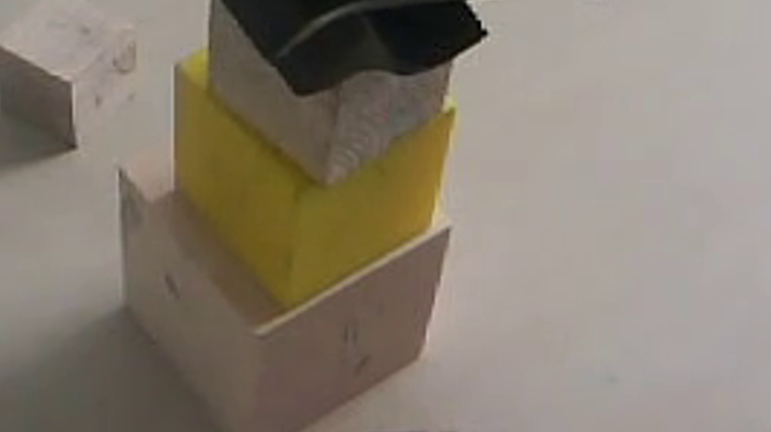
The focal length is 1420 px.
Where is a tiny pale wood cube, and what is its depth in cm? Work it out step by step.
Pixel: (65, 62)
Edge pixels: (3, 33), (122, 100)
Span in the image = √((122 - 3)² + (100 - 33)²) = 137 px
Actual span ≈ 5.3 cm
Distance = focal length × actual span / span in the image = 1420 × 5.3 / 137 = 54.9 cm
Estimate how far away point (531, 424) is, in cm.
51.2
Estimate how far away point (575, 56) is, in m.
0.64
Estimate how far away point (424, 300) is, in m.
0.49
